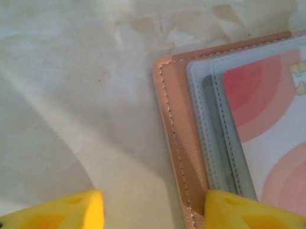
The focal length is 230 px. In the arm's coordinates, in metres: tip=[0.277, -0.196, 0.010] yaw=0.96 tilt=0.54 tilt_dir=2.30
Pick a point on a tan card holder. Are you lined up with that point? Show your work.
Tan card holder: pixel (175, 113)
Going straight down, the gripper lands at: (153, 199)
Error right in the image ~ 0.009 m
Error up in the image ~ 0.036 m
Image right, in the arm's axes = (cos(yaw), sin(yaw)) = (cos(0.96), sin(0.96)) = (0.574, 0.819)
Image up, in the arm's axes = (-sin(yaw), cos(yaw)) = (-0.819, 0.574)
Move = error right * image right + error up * image up = 0.009 * (0.574, 0.819) + 0.036 * (-0.819, 0.574) = (-0.024, 0.028) m
New position = tip + move = (0.277, -0.196) + (-0.024, 0.028) = (0.253, -0.168) m
Length of the move = sqrt((-0.024)**2 + 0.028**2) = 0.037 m
Lined up (within 0.02 m)? 0.037 >= 0.02, so no
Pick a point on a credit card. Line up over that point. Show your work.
Credit card: pixel (290, 119)
Going straight down, the gripper lands at: (153, 199)
Error right in the image ~ 0.053 m
Error up in the image ~ 0.033 m
Image right, in the arm's axes = (cos(yaw), sin(yaw)) = (cos(0.96), sin(0.96)) = (0.574, 0.819)
Image up, in the arm's axes = (-sin(yaw), cos(yaw)) = (-0.819, 0.574)
Move = error right * image right + error up * image up = 0.053 * (0.574, 0.819) + 0.033 * (-0.819, 0.574) = (0.003, 0.062) m
New position = tip + move = (0.277, -0.196) + (0.003, 0.062) = (0.280, -0.134) m
Length of the move = sqrt(0.003**2 + 0.062**2) = 0.062 m
Lined up to begin with (within 0.02 m)? 0.062 >= 0.02, so no
